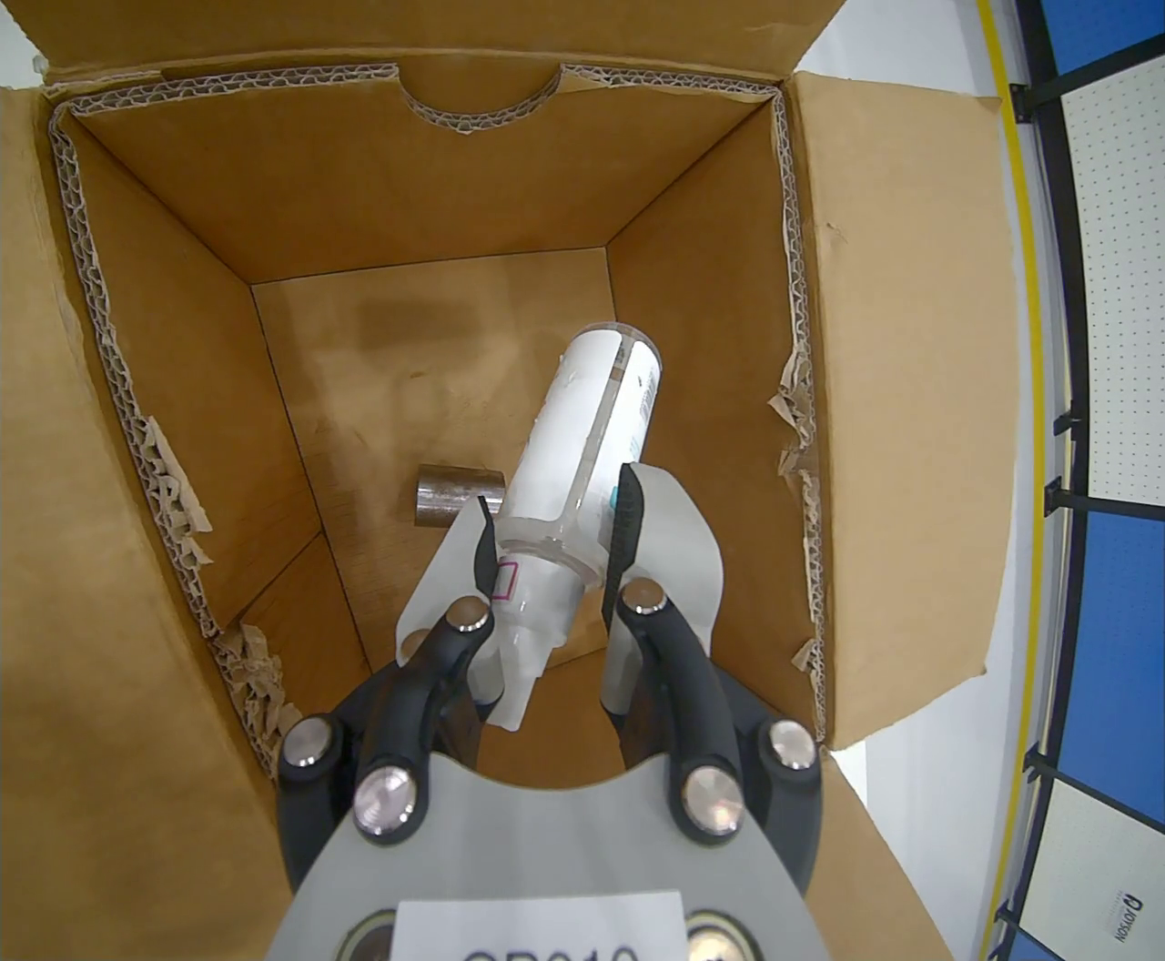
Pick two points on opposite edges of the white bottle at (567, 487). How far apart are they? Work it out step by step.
Actual span ≈ 12.6 cm
Edge pixels: (499, 725), (615, 324)
Span in pixels = √((615 - 499)² + (725 - 324)²) = 417 px
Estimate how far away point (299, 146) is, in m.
0.13
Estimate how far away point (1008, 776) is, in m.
1.94
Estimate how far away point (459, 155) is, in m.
0.16
